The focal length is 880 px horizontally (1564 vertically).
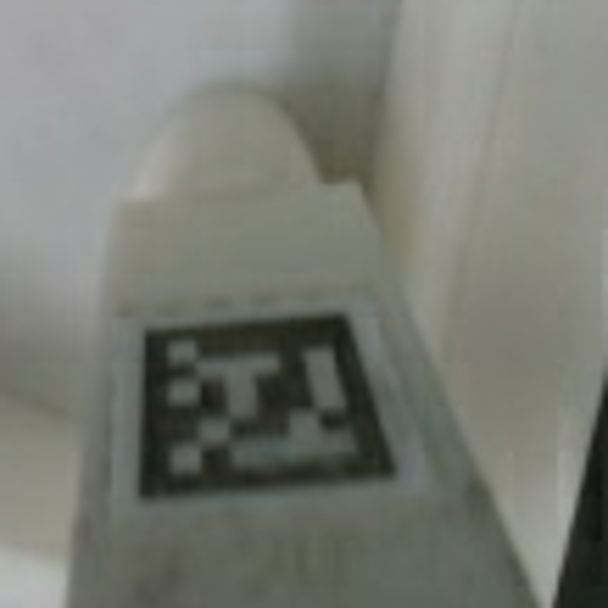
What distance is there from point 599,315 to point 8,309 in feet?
0.27

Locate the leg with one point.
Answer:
(270, 488)

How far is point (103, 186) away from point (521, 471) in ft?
0.20

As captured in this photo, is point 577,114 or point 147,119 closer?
point 577,114

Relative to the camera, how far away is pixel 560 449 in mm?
116

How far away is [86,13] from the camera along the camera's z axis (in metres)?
0.12

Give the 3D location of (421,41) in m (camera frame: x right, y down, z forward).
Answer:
(0.015, -0.019, 0.117)

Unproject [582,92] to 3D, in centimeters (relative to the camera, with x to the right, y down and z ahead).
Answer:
(3.2, -1.4, 10.7)

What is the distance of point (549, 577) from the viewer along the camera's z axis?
0.12m

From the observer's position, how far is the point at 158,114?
12.8cm

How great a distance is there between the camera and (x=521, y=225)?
0.11 m

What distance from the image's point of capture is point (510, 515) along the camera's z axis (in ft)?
0.39

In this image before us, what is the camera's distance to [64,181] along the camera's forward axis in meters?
0.13

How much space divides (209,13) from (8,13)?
2.9 centimetres

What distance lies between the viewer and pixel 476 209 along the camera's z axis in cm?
10.9

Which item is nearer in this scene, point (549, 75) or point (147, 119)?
point (549, 75)
